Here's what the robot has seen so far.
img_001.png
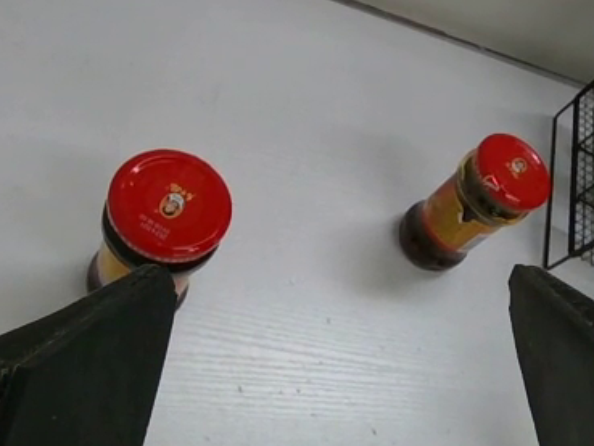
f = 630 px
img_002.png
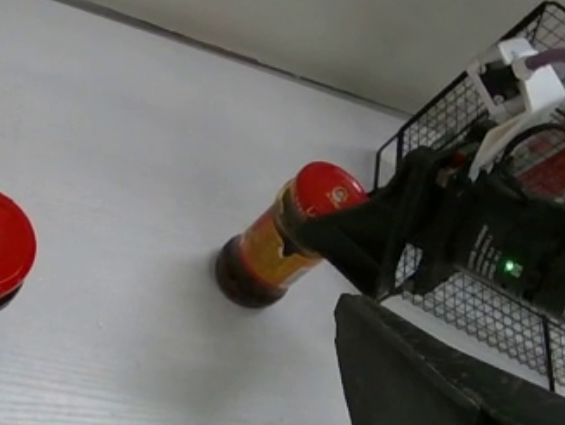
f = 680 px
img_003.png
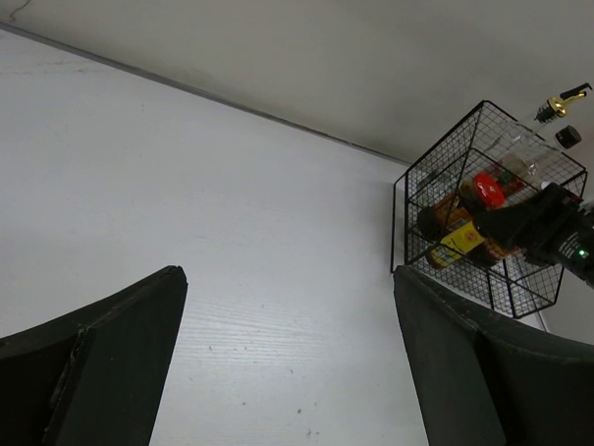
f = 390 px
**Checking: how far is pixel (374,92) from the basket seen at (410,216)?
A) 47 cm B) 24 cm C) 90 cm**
B) 24 cm

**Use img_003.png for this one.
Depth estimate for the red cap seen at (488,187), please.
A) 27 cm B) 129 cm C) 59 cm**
C) 59 cm

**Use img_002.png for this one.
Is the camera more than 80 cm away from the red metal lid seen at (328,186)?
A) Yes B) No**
B) No

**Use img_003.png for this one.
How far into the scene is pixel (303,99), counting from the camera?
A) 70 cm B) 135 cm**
A) 70 cm

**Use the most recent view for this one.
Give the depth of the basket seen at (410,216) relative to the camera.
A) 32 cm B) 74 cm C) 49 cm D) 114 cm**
B) 74 cm

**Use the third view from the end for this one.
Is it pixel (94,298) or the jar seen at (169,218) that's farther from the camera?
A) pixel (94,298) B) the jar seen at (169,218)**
B) the jar seen at (169,218)

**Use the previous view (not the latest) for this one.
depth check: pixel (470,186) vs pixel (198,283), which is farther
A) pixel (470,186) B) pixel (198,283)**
B) pixel (198,283)

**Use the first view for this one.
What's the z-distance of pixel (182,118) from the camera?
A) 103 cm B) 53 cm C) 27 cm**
B) 53 cm

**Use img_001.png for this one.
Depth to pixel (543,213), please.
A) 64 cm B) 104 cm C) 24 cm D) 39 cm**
A) 64 cm

